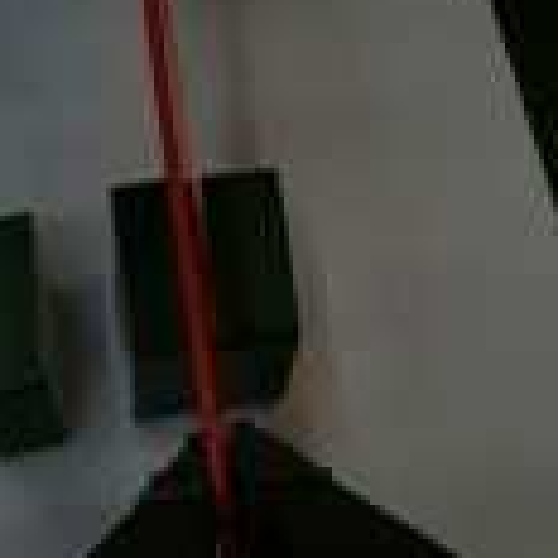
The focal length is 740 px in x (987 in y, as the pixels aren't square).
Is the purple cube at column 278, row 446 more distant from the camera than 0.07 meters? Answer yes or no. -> can't see any purple cube
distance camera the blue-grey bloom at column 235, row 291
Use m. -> not in frame
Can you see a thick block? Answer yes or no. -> yes
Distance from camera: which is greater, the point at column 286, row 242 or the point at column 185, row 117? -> the point at column 185, row 117
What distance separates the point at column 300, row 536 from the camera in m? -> 0.097 meters
